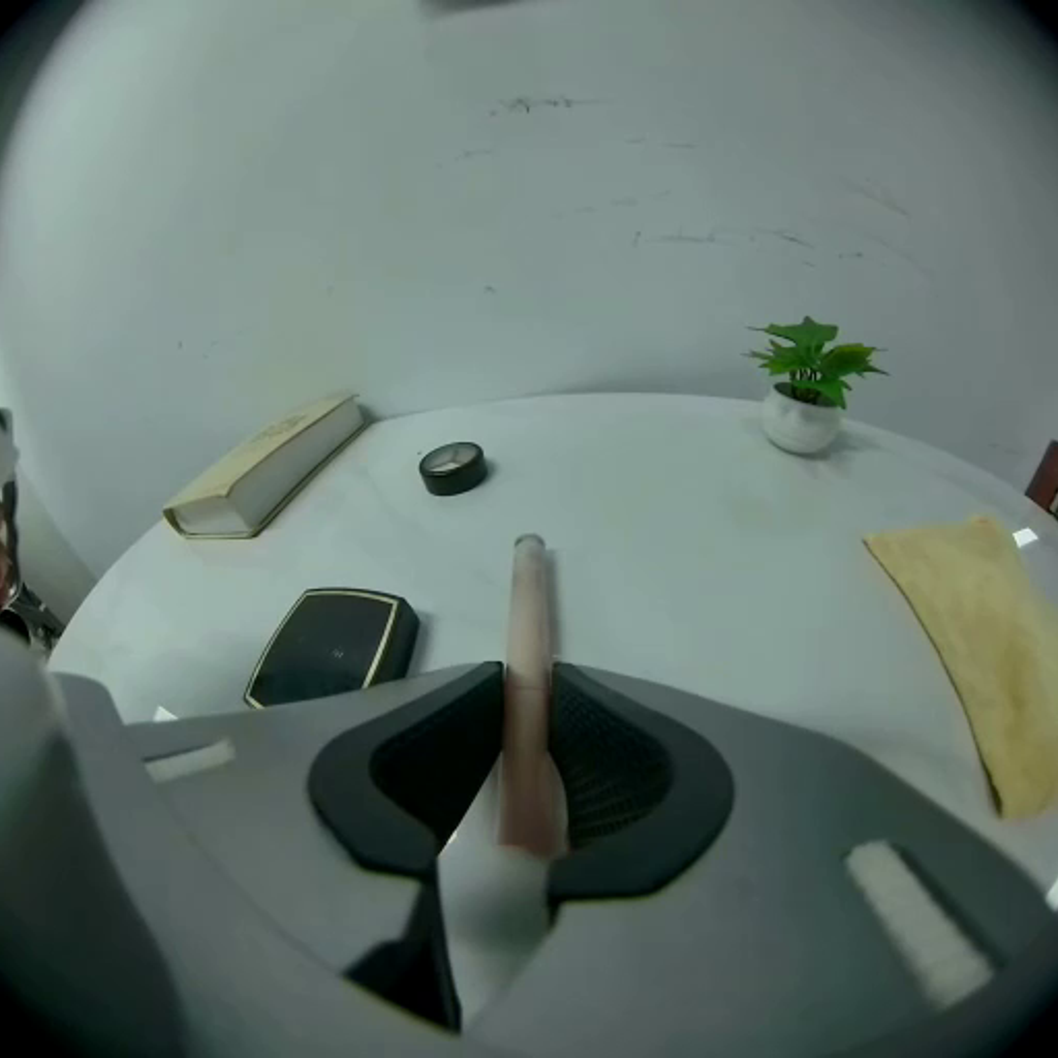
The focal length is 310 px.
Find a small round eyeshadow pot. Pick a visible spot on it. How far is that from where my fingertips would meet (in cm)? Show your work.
Where the fingertips would meet: at (514, 666), depth ≈ 10.7 cm
Small round eyeshadow pot: at (453, 468), depth ≈ 21.2 cm
Forward = object depth − fingertip depth = 21.2 − 10.7 = 10.5 cm
Right of the fingertips ≈ -4.9 cm
Down from the fingertips ≈ -8.9 cm
Straight-line distance = √(forward² + right² + down²) = √(10.5² + (-4.9)² + (-8.9)²) = 14.6 cm
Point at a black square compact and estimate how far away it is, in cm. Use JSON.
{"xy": [333, 643], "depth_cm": 11.1}
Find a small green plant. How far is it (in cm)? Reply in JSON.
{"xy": [811, 385], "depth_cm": 15.3}
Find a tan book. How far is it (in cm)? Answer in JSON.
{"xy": [265, 468], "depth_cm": 22.9}
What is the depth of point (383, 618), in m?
0.119
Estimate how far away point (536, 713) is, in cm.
10.2
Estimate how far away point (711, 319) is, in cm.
28.9
